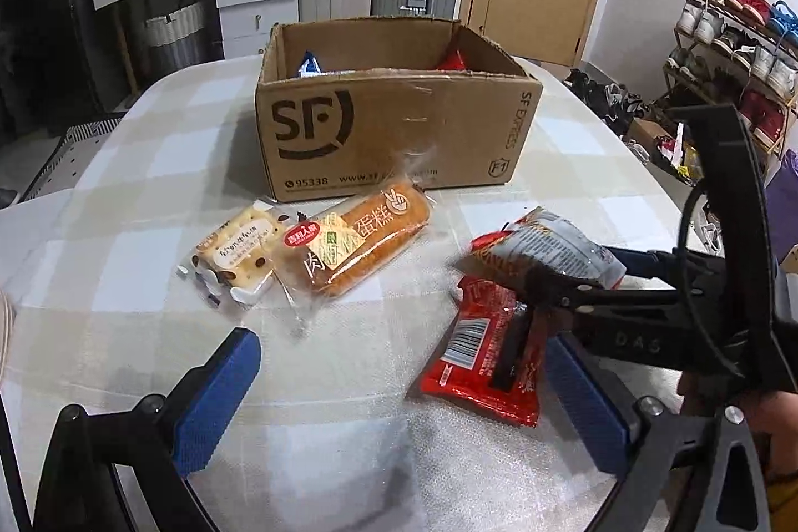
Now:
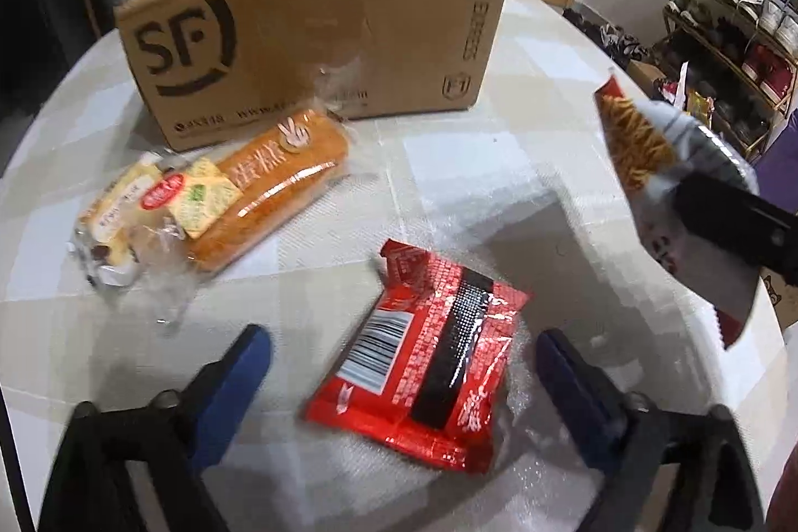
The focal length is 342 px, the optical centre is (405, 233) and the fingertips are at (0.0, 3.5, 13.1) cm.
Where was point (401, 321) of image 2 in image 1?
[482, 323]
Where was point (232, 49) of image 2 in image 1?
[348, 131]
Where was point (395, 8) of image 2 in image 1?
[465, 113]
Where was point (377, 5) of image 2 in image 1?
[454, 109]
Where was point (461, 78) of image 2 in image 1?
[502, 162]
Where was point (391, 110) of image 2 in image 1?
[451, 183]
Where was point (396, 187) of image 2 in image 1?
[460, 242]
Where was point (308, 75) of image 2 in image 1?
[399, 156]
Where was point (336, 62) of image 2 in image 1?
[419, 148]
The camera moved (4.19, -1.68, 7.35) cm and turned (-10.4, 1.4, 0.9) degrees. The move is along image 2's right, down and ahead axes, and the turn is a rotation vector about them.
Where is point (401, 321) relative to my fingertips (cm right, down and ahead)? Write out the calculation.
Match in image 1: (482, 323)
Lens distortion: small
Corrected for the turn = (482, 323) rotated by (10.4, -1.4, -0.9) degrees = (472, 258)
Parallax in x = 472 - 401 = 71 px
Pixels from centre = 472 - 405 = 67 px
Depth = (focal length × move right - pixels from centre × move ahead) / parallax = (342 × 4.19 - 67 × 7.35) / 71 = (1432.98 - 492.45) / 71 = 940.53 / 71 = 13.2 cm
Right of the camera = (x - centre x) × depth / focal length = (401 - 405) × 13.2 / 342 = -0.2 cm
Down from the camera = (y - centre y) × depth / focal length = (321 - 233) × 13.2 / 342 = 3.4 cm
From the fingertips = (right, down, depth) - fingertips = (-0.2, 3.4, 13.2) - (0.0, 3.5, 13.1) = (-0.2, -0.1, 0.1) cm
Between the fingers? yes
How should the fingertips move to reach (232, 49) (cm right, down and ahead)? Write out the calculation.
Match in image 1: (348, 131)
Lens distortion: too large to triangulate
Depth ≈ 14.0 cm
Right of the camera ≈ -8.9 cm
Down from the camera ≈ -9.5 cm
From the fingertips = (right, down, depth) - fingertips = (-8.9, -9.5, 14.0) - (0.0, 3.5, 13.1) = (-8.9, -13.0, 0.9) cm
Between the fingers? no
